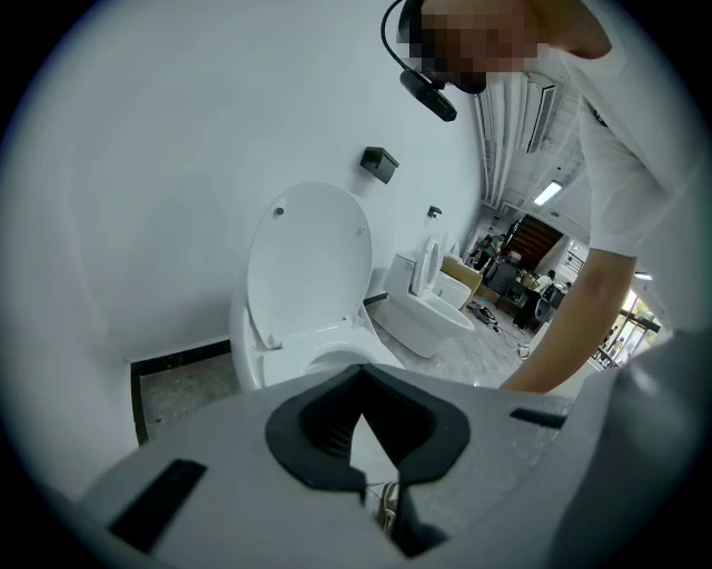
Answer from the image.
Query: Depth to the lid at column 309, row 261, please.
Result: Close to 0.418 m.
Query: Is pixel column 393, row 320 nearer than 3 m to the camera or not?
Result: yes
